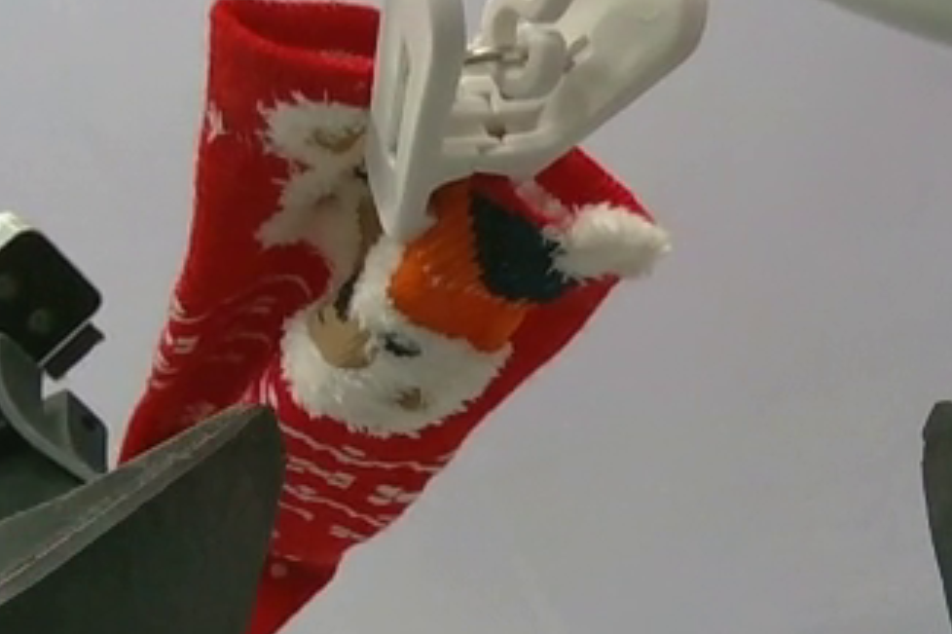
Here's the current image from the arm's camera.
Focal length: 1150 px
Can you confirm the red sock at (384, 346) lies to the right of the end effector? nope
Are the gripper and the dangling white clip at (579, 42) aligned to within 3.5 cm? nope
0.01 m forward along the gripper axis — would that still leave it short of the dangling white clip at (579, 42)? yep
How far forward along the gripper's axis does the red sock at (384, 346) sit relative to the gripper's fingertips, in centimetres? ~1.5 cm
